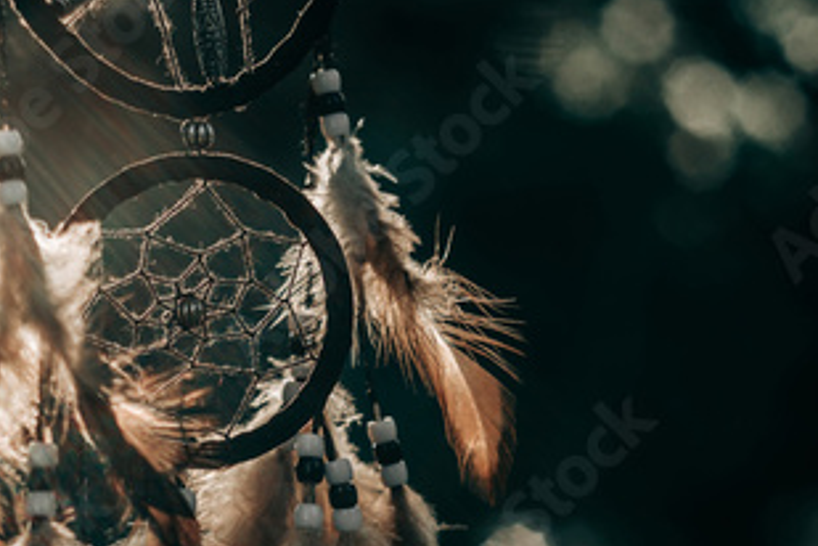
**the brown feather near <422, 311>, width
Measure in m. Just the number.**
0.031

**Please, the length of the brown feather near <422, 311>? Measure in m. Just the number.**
0.100

